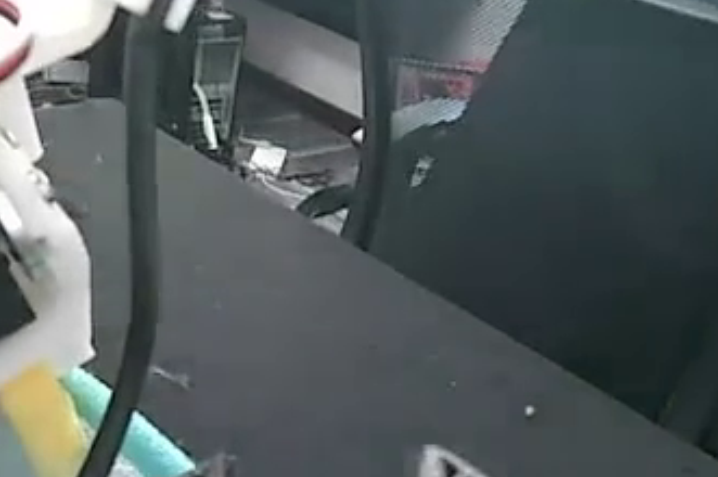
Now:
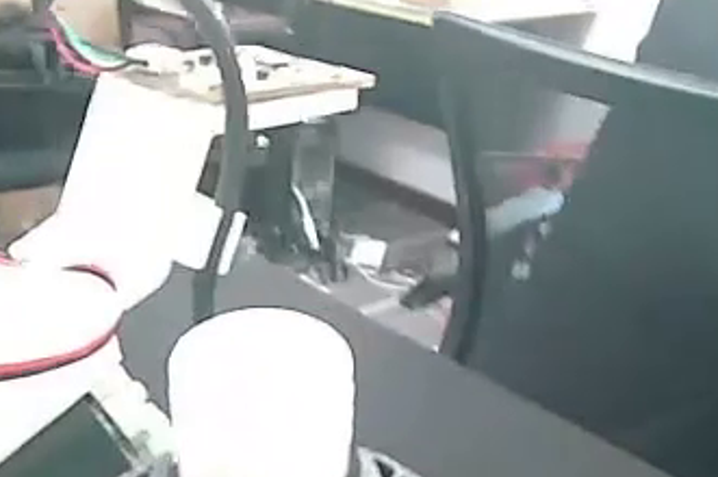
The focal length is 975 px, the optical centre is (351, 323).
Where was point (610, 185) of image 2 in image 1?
[518, 89]
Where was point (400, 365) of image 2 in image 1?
[289, 250]
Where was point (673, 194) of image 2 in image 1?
[579, 102]
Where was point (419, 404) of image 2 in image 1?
[306, 290]
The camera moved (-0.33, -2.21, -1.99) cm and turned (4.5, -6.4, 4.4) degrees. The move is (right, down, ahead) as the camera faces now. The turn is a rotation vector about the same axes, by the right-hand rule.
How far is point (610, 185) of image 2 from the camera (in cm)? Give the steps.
Match in image 1: (518, 89)
Lens distortion: small
With the camera's turn undone = (518, 89) rotated by (-4.5, 6.4, -4.4) degrees = (613, 148)
Parallax in y = 148 - 185 = -37 px
Pixels from centre = 148 - 323 = -175 px
Depth = (focal length * move down - pixels from centre * move ahead) / parallax = (975 * (-2.21) - (-175) * (-1.99)) / (-37) = (-2154.75 - 348.25) / (-37) = -2503 / (-37) = 67.6 cm
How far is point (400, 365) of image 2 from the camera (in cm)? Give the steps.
Match in image 1: (289, 250)
Lens distortion: small
With the camera's turn undone = (289, 250) rotated by (-4.5, 6.4, -4.4) degrees = (396, 328)
Parallax in y = 328 - 365 = -37 px
Pixels from centre = 328 - 323 = 5 px
Depth = (focal length * move down - pixels from centre * move ahead) / parallax = (975 * (-2.21) - 5 * (-1.99)) / (-37) = (-2154.75 - (-9.95)) / (-37) = -2144.8 / (-37) = 58.0 cm
